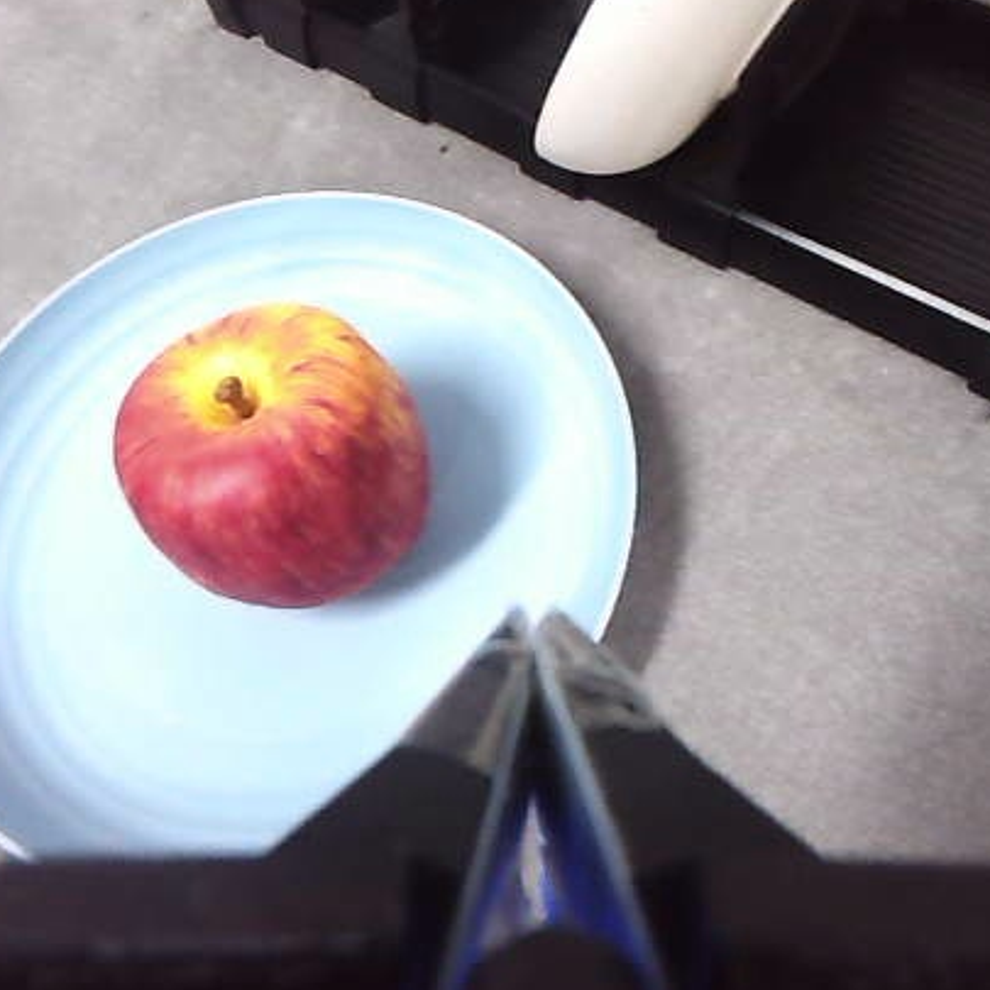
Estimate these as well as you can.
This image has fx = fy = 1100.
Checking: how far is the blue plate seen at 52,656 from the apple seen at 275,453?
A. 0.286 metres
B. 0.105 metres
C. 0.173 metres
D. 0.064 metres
B
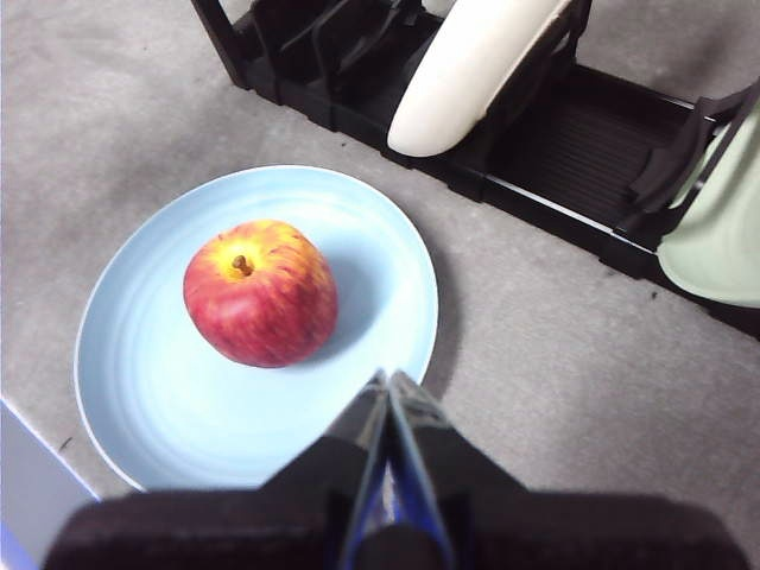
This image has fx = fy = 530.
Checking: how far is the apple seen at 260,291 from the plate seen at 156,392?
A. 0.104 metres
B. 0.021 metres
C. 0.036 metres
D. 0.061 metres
A
